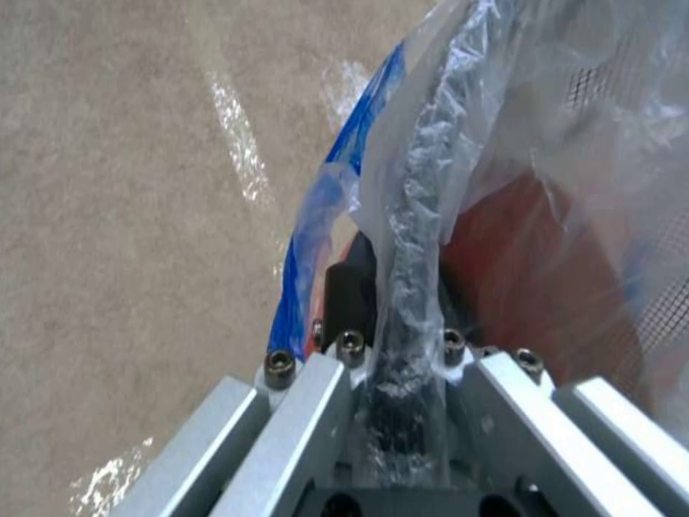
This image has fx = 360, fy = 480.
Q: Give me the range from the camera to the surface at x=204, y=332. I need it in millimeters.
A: 435 mm
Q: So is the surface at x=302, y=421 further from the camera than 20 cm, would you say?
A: no
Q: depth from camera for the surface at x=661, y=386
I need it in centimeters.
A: 17 cm
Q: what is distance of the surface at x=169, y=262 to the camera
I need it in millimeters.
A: 449 mm
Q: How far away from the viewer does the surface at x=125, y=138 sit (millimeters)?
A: 483 mm
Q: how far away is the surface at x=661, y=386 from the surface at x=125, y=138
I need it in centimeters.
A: 57 cm
